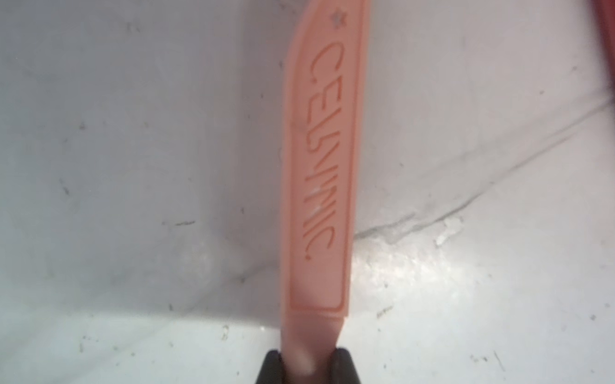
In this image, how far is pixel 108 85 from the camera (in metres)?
0.082

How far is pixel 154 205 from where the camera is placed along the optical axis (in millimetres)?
93

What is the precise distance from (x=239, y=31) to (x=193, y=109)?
23mm

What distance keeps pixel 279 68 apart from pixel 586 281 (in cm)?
12.5

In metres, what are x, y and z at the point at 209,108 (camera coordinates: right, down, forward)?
(-0.026, -0.021, 0.085)

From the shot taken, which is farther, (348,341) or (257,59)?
(348,341)

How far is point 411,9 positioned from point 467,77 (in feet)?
0.076

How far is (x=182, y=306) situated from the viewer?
0.342 feet

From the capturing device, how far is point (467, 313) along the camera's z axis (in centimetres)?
11.1

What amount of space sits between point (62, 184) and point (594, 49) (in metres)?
0.151

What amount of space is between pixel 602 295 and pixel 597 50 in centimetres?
8.2

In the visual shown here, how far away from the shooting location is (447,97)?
86 millimetres

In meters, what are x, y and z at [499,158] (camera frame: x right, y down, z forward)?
(0.058, -0.009, 0.093)

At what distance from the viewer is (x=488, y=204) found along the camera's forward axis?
0.320ft

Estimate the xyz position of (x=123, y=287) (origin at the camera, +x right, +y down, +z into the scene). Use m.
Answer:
(-0.059, 0.029, 0.101)

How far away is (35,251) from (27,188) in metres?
0.019

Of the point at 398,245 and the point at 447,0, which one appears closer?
the point at 447,0

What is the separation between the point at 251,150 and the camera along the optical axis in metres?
0.089

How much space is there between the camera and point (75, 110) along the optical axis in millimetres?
83

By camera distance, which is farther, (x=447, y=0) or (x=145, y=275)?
(x=145, y=275)

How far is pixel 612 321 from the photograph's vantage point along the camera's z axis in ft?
0.381
